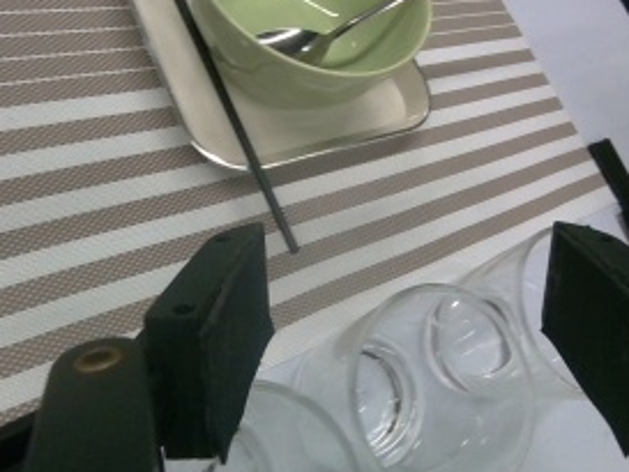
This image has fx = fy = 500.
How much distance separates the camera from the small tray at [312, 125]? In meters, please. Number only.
0.282
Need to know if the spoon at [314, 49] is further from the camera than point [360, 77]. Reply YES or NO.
YES
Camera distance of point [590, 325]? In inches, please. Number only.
3.3
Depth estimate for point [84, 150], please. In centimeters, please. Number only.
23.8
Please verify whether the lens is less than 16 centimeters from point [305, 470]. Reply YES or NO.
NO
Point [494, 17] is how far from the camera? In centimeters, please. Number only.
38.0
